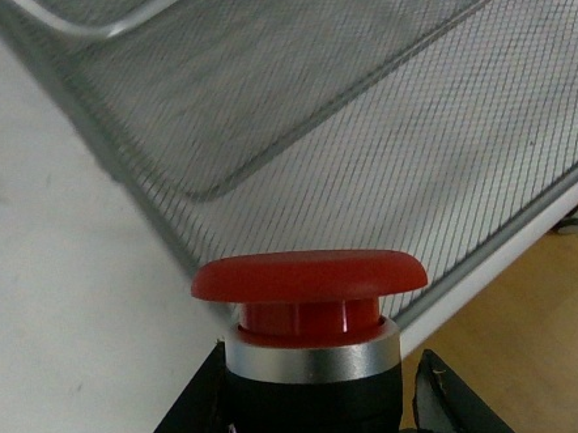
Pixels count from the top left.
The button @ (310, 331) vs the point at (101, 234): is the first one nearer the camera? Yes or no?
yes
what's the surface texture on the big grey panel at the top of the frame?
fine mesh grid
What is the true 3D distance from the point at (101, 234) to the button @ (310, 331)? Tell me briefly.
0.244 m
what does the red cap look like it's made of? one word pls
plastic
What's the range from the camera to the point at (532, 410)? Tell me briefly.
Depth: 0.928 m.
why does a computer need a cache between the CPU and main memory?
It keeps often-used data close to the CPU so it doesn't have to wait on slower main memory.
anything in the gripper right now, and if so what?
a red mushroom-style push button
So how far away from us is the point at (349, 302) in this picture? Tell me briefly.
The camera is 0.080 m from the point at (349, 302).
